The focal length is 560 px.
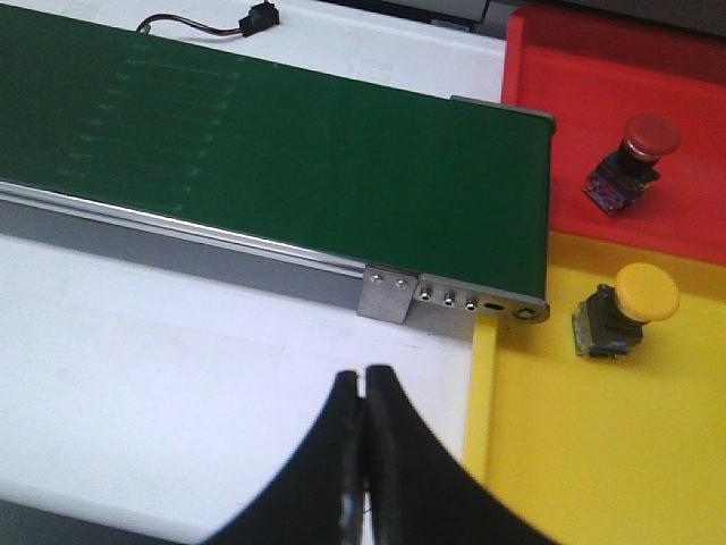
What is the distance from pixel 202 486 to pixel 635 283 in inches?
11.14

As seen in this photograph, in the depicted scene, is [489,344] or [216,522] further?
[489,344]

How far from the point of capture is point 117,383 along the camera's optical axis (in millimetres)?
357

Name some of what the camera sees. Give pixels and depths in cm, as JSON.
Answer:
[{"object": "red tray", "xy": [590, 68], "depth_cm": 54.1}, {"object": "yellow tray", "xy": [611, 453], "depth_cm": 35.8}, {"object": "yellow button", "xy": [641, 294], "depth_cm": 33.1}, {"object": "red button", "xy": [646, 141], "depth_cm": 39.1}]

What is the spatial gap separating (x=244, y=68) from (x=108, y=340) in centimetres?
21.0

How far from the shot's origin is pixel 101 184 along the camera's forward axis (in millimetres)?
346

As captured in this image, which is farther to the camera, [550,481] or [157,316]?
[157,316]

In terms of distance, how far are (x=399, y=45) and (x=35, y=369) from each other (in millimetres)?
408

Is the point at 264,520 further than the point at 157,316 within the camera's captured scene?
No

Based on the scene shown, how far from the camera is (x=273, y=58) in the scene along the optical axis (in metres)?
0.51

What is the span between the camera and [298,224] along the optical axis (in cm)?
34.5

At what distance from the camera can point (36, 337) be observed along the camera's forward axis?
36.8cm

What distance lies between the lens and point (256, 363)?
1.217 ft

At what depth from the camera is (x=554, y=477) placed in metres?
0.35

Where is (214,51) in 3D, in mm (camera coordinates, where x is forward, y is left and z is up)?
(410, 105, 151)

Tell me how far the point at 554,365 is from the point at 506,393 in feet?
0.14

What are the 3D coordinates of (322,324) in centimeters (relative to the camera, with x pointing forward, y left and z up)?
(38.9, 2.5, -4.5)

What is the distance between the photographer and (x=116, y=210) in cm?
34.0
